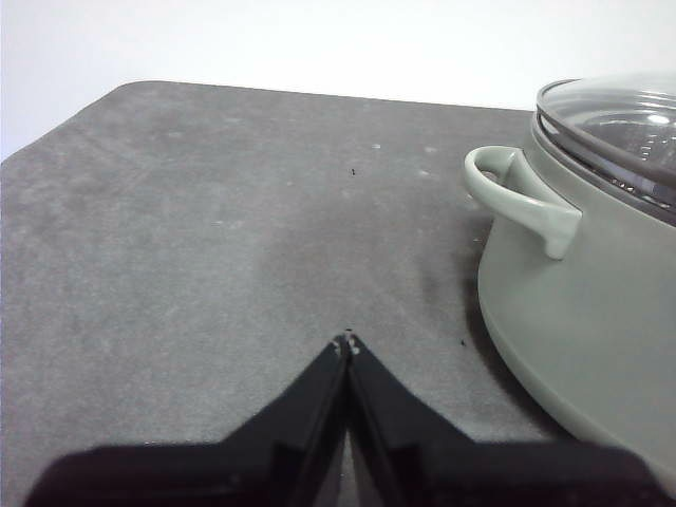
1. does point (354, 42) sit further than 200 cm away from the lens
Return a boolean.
False
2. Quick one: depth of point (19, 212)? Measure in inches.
Approx. 15.4 in
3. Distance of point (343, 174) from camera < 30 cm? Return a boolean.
False
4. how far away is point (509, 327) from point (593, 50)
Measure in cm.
Approx. 60.8 cm
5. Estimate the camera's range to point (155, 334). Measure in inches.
Approx. 11.5 in
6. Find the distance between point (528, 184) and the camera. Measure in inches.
Approx. 9.2 in
